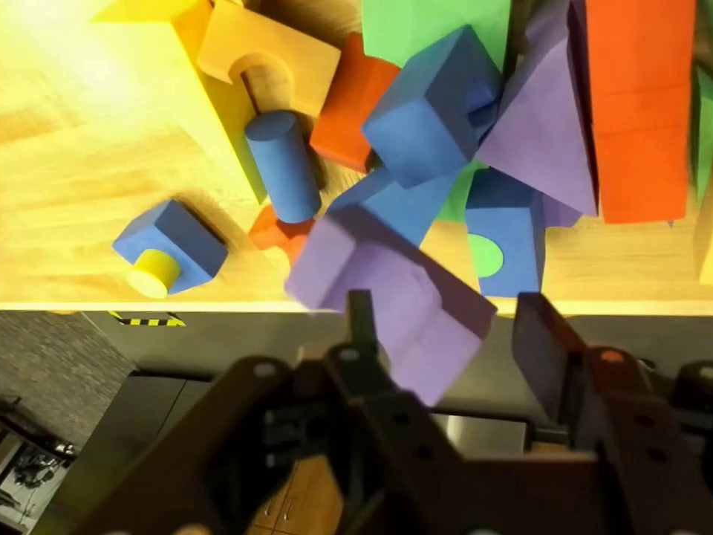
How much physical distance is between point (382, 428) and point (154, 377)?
3.652 m

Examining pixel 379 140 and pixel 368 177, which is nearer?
pixel 379 140

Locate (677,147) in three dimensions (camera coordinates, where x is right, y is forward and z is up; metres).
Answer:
(0.144, 0.246, 0.054)

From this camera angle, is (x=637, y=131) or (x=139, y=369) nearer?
(x=637, y=131)

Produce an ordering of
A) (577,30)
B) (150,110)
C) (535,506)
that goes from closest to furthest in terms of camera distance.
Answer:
(535,506)
(577,30)
(150,110)

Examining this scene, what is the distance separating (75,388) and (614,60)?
178.62 inches

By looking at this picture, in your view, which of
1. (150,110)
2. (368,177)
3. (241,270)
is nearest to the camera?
(368,177)

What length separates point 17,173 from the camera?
0.553 metres

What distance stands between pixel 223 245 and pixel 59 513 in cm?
306.8

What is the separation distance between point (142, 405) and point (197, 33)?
10.948ft

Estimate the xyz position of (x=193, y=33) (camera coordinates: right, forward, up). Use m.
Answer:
(-0.100, 0.334, 0.144)

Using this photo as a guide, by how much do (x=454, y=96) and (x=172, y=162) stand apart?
1.006ft

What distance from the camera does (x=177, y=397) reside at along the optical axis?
3.245 metres

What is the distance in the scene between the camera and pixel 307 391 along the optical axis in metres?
0.118

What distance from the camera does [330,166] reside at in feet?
1.361

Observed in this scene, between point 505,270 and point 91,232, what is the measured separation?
18.18 inches

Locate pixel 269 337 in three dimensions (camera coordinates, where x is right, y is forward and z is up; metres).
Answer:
(-0.441, 2.745, -0.355)

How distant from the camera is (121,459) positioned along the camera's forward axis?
118.79 inches

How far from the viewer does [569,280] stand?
1.414 feet

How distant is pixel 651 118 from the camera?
241 mm

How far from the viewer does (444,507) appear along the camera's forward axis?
73 millimetres

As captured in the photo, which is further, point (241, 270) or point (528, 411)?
point (528, 411)

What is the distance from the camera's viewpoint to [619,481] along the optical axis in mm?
81
